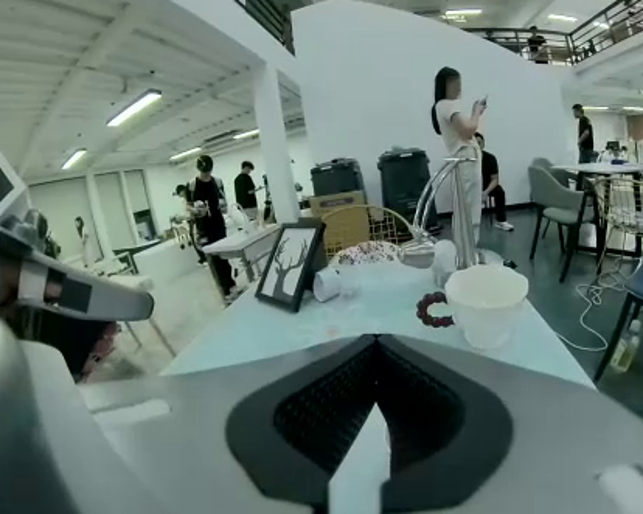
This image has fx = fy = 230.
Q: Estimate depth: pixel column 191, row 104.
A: 123.2 in.
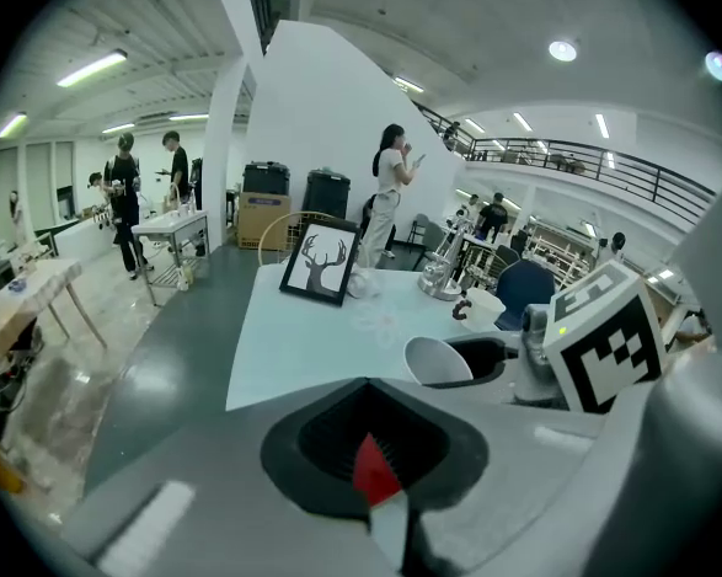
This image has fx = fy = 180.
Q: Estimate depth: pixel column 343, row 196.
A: 91.5 in.
